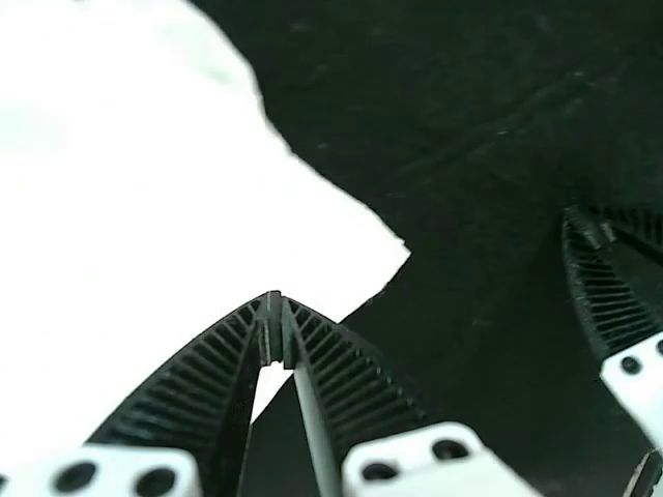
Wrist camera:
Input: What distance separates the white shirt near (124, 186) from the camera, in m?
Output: 0.183 meters
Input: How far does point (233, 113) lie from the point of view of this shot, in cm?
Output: 17.4 centimeters
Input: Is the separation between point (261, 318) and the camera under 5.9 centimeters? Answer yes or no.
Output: no
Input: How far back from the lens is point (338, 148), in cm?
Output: 17.5 centimeters
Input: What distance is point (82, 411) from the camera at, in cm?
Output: 20.7 centimeters
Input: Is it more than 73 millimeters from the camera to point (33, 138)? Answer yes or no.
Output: yes
